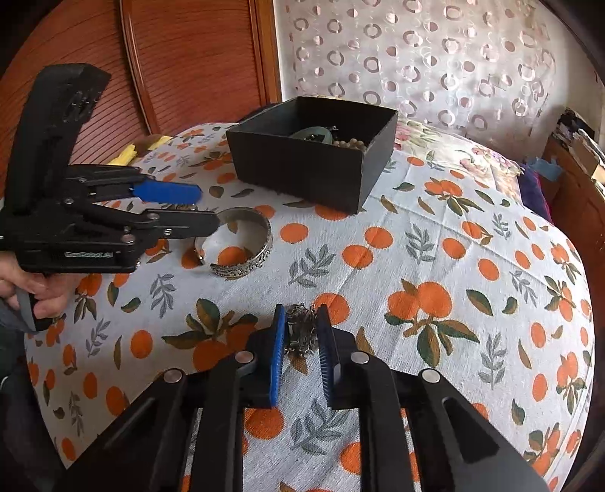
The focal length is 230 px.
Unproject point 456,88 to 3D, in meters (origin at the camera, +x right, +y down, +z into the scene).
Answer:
(1.192, -1.282, 1.139)

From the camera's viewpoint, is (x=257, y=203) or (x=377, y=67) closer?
(x=257, y=203)

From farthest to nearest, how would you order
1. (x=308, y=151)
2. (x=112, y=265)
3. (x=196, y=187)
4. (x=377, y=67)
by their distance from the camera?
(x=377, y=67), (x=196, y=187), (x=308, y=151), (x=112, y=265)

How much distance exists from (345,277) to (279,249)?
0.050 metres

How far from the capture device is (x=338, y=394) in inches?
2.45

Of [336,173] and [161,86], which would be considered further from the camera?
[161,86]

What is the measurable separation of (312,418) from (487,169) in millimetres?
1117

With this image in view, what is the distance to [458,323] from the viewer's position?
0.383 ft

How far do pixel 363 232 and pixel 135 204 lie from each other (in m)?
0.258

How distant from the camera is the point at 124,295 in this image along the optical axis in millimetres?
147

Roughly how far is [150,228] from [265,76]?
1376 millimetres

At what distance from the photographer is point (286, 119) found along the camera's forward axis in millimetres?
239

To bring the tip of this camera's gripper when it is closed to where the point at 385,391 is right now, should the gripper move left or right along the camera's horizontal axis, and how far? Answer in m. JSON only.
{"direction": "right", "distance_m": 0.023}

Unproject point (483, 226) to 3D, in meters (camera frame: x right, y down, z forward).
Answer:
(0.166, -0.026, 0.164)

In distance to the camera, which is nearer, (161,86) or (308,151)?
(308,151)

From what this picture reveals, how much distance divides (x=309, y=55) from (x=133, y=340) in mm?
2322

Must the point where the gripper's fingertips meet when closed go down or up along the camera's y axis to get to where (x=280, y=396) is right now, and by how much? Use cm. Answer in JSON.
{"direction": "down", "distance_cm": 3.5}

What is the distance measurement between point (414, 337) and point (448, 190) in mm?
162

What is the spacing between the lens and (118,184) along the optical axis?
0.127 metres

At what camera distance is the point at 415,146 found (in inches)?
32.06

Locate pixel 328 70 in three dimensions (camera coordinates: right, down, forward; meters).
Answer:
(0.242, -1.630, 1.565)

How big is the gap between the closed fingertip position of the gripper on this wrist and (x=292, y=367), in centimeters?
2.8

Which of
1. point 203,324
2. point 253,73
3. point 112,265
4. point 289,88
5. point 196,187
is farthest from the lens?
point 289,88

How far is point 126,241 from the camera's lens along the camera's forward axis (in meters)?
0.086

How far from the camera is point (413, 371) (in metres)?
0.105

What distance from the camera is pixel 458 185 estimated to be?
0.201 m

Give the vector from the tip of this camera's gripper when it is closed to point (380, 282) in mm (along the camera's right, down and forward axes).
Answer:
(49, -19, 12)
